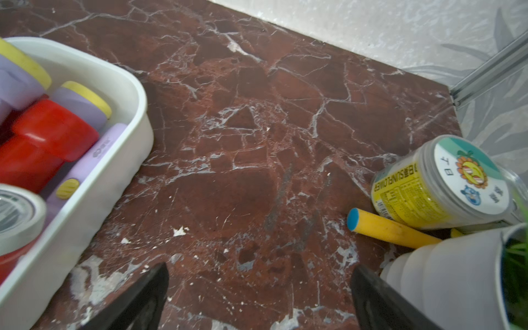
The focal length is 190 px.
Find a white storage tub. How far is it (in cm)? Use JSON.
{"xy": [37, 276], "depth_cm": 12.9}
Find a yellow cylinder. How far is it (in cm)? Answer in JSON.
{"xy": [367, 223], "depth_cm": 20.8}
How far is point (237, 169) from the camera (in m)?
0.235
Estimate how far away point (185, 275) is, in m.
0.180
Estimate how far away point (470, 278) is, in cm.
12.1
